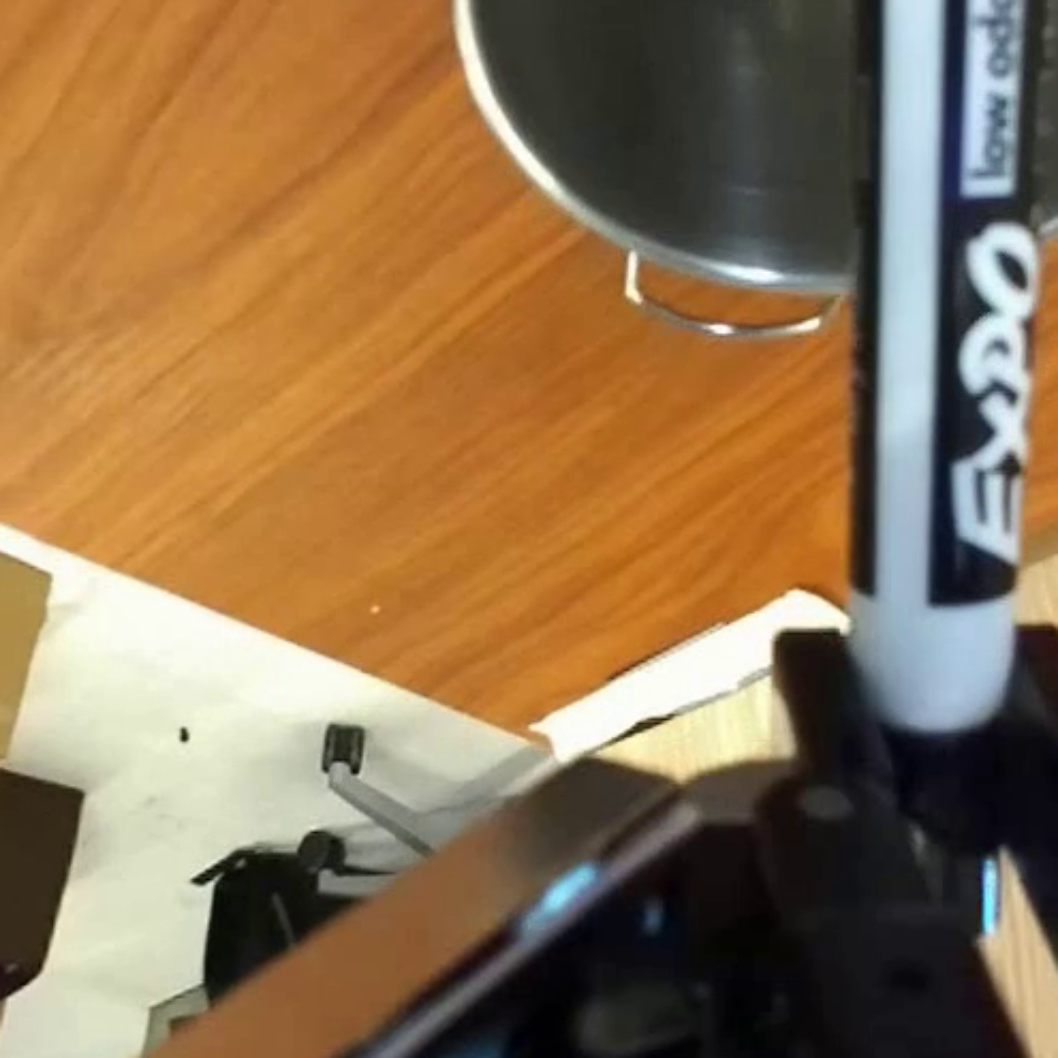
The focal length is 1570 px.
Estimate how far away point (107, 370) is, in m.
0.35
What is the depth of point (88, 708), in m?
2.05
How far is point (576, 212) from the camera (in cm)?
21.7
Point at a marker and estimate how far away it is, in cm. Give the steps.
Pixel: (958, 139)
Edges: (857, 258), (1039, 259)
Span in pixels = √((1039 - 857)² + (259 - 258)²) = 182 px
Actual span ≈ 1.6 cm
Depth = focal length · actual span / span in pixels = 1570 · 1.6 / 182 = 13.8 cm
